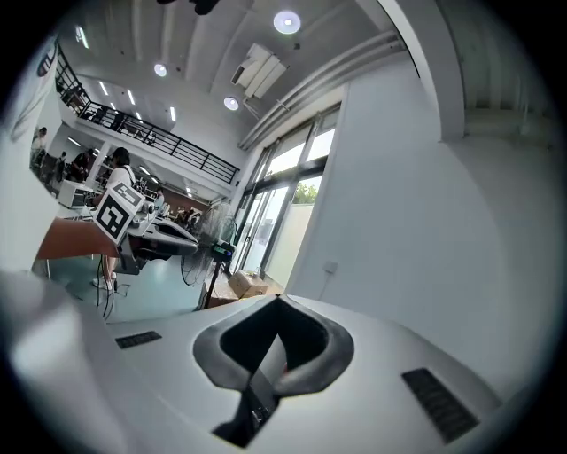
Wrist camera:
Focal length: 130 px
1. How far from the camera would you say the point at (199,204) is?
5.24 m
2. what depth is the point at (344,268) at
0.91 m
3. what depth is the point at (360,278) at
0.79 m
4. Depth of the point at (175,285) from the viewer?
1.80 m
